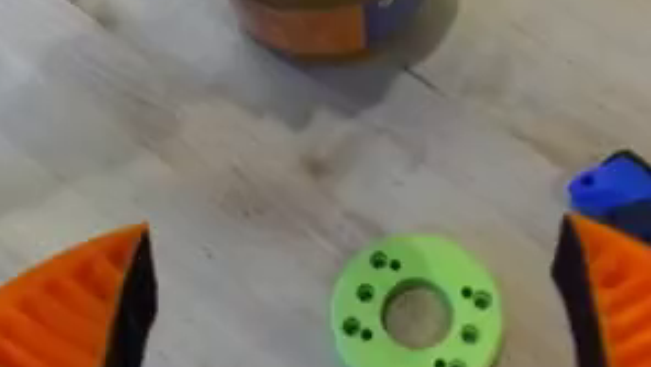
> How far from the camera would you say pixel x=379, y=34 is in metres?
Around 0.466 m.
> Find the depth of the green disc at x=416, y=319. (Unit: metres)
Approximately 0.431 m.
> Can you tell how far pixel x=623, y=179 is from the camera in metres?
Roughly 0.422 m from the viewpoint.
